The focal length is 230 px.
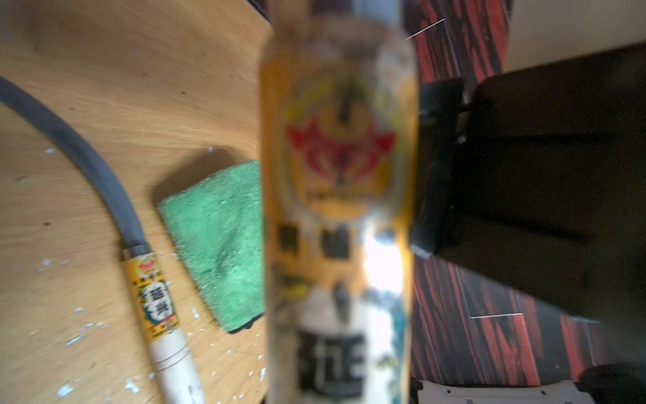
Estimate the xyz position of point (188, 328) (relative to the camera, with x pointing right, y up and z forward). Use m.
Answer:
(-0.134, -0.109, 0.212)

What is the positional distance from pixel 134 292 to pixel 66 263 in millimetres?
43

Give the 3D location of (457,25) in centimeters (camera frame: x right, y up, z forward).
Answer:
(28.7, 38.4, 51.6)

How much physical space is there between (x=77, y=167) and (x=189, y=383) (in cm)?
17.8

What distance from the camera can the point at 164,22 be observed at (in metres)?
0.266

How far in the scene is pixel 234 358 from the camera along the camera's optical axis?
0.247m

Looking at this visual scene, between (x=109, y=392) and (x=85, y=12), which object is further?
(x=85, y=12)

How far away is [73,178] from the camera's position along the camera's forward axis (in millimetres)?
165

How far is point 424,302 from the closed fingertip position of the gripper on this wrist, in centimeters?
61.0

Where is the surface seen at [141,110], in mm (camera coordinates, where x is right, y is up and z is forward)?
(-185, 86, 220)

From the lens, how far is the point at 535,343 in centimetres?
54.4

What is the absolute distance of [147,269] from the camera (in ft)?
0.581

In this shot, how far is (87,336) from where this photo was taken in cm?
15.4

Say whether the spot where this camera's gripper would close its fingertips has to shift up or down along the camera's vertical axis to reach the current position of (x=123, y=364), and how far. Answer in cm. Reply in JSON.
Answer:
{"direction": "down", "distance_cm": 6.0}

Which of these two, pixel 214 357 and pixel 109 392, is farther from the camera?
pixel 214 357

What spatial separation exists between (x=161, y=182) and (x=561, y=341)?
830 mm

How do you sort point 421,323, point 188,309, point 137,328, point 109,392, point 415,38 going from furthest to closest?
point 421,323
point 415,38
point 188,309
point 137,328
point 109,392

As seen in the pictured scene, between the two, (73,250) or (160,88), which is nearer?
(73,250)

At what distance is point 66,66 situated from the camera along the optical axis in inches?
6.95

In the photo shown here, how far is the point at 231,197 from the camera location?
233 mm

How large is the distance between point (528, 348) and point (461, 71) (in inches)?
25.31

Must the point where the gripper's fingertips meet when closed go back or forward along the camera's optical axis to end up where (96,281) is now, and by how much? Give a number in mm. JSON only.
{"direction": "forward", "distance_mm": 69}

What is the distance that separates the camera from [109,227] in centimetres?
17.8

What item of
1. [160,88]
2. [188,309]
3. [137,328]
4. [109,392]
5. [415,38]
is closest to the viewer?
[109,392]

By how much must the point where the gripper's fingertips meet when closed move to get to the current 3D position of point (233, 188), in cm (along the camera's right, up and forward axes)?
(-10.2, 6.6, 14.0)

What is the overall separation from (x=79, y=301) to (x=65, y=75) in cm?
16.0

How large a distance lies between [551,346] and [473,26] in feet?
2.357
